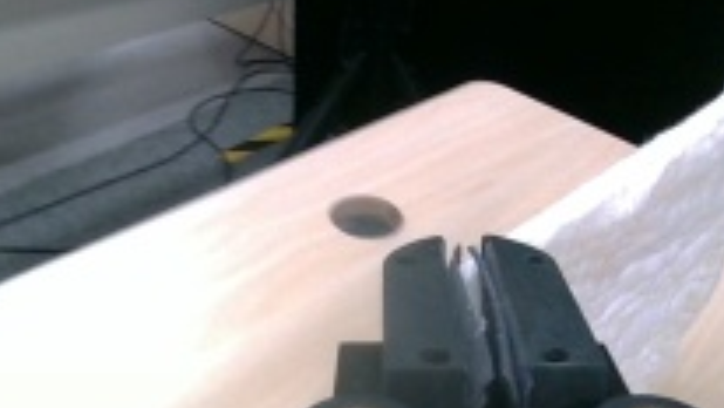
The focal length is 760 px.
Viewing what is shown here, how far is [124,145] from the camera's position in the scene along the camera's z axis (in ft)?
5.812

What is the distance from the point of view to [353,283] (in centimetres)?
45.7

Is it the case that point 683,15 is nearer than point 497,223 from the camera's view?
No

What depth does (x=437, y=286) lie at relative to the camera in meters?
0.094

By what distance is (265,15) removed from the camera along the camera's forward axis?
225.5cm

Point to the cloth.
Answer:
(701,209)

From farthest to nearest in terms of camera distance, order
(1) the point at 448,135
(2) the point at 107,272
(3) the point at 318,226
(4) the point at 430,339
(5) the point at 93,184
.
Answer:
(5) the point at 93,184 > (1) the point at 448,135 > (3) the point at 318,226 > (2) the point at 107,272 > (4) the point at 430,339

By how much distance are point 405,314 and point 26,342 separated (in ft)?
1.175

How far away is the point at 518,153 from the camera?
0.603 meters

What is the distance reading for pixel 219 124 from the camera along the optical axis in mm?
1918

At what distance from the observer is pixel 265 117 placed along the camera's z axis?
1968 millimetres

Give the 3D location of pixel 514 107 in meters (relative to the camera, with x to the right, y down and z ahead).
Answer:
(0.134, -0.083, 0.666)

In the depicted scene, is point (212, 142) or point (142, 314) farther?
point (212, 142)

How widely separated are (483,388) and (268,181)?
0.456 meters

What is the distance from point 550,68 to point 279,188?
77.7cm

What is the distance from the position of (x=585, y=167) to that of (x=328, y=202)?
0.213m

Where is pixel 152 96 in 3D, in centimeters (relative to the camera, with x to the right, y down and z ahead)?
(-52.8, -26.9, 196.9)

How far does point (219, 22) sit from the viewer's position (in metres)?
2.326
